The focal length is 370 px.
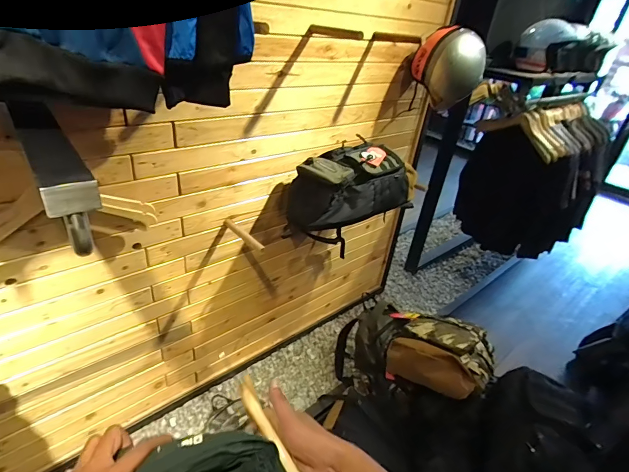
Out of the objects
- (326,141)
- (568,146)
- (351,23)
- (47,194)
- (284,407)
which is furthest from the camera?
(568,146)

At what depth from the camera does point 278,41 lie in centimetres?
105.9

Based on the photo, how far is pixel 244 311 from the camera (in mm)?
1512

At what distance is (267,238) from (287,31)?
2.288 feet

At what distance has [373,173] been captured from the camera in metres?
1.229

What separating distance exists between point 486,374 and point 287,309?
86.2 cm

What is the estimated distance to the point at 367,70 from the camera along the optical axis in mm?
1367

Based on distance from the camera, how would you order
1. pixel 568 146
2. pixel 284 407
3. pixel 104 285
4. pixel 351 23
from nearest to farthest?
pixel 284 407
pixel 104 285
pixel 351 23
pixel 568 146

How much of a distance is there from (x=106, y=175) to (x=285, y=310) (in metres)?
1.012

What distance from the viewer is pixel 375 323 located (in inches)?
62.40

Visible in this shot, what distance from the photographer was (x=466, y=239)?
2319 millimetres

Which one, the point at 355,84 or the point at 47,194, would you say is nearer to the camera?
the point at 47,194

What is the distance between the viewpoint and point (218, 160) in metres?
1.118

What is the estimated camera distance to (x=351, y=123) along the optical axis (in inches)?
55.90

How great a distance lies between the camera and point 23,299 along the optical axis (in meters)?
0.929

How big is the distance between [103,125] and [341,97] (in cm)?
79.8

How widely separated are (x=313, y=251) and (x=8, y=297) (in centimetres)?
106.7

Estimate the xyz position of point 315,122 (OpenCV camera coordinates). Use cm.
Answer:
(0.5, -40.5, 131.0)

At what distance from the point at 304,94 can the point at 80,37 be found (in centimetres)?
78.4

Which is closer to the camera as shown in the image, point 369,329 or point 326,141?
point 326,141

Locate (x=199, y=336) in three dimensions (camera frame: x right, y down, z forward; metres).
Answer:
(-0.437, 0.382, 1.391)

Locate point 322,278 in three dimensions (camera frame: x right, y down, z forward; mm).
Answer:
(40, 206, 1782)
